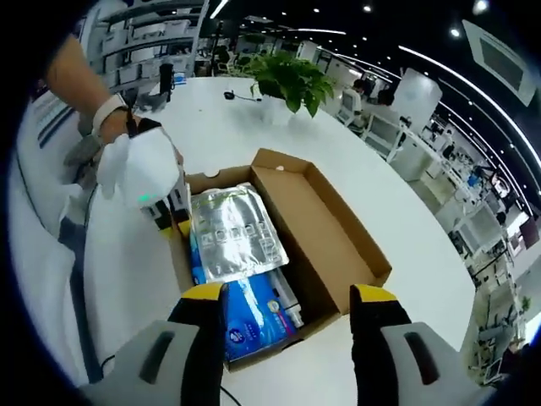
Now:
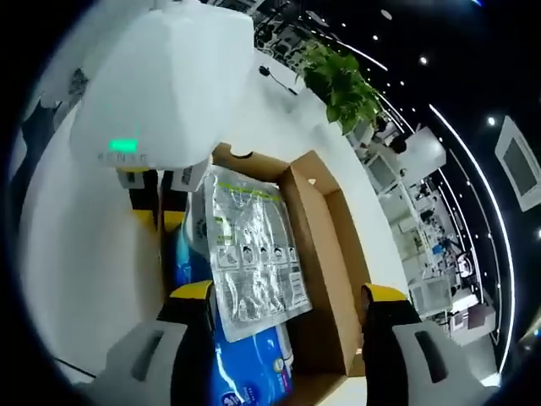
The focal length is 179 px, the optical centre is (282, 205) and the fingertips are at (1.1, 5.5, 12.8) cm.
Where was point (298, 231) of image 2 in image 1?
[269, 207]
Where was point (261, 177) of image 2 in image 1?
[235, 182]
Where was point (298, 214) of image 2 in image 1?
[265, 195]
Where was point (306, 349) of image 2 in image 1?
[307, 296]
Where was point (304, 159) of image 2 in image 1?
[259, 157]
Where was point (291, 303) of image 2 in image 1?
[263, 260]
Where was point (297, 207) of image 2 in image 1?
[265, 192]
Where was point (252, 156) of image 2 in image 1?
[220, 172]
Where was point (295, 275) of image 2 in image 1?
[266, 239]
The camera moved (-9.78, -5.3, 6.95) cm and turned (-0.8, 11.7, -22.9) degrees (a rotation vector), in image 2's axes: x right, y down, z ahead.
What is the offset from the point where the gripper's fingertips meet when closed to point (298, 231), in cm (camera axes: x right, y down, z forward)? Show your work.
Same point in image 1: (269, 207)
Lens distortion: small
Corrected for the turn = (269, 207) rotated by (0.8, -11.7, 22.9) degrees = (233, 192)
Shift in x = 233 - 298 = -65 px
Pixels from centre = 233 - 282 = -49 px
Depth = (focal length * move right - pixels from centre * move ahead) / shift = (179 * (-9.78) - (-49) * 6.95) / (-65) = (-1750.62 - (-340.55)) / (-65) = -1410.07 / (-65) = 21.7 cm
Right of the camera = (x - centre x) * depth / focal length = (298 - 282) * 21.7 / 179 = 1.9 cm
Down from the camera = (y - centre y) * depth / focal length = (231 - 205) * 21.7 / 179 = 3.2 cm
Offset = (right, down, depth) - fingertips = (1.9, 3.2, 21.7) - (1.1, 5.5, 12.8) = (0.8, -2.3, 8.9) cm
Would the fingertips close on that exact spot? no
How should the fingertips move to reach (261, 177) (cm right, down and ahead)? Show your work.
Same point in image 1: (235, 182)
Lens distortion: small
Corrected for the turn = (235, 182) rotated by (0.8, -11.7, 22.9) degrees = (209, 152)
Shift in x = 209 - 261 = -52 px
Pixels from centre = 209 - 282 = -73 px
Depth = (focal length * move right - pixels from centre * move ahead) / shift = (179 * (-9.78) - (-73) * 6.95) / (-52) = (-1750.62 - (-507.35)) / (-52) = -1243.27 / (-52) = 23.9 cm
Right of the camera = (x - centre x) * depth / focal length = (261 - 282) * 23.9 / 179 = -2.8 cm
Down from the camera = (y - centre y) * depth / focal length = (177 - 205) * 23.9 / 179 = -3.7 cm
Offset = (right, down, depth) - fingertips = (-2.8, -3.7, 23.9) - (1.1, 5.5, 12.8) = (-3.9, -9.2, 11.1) cm
Would the fingertips close on that exact spot? no
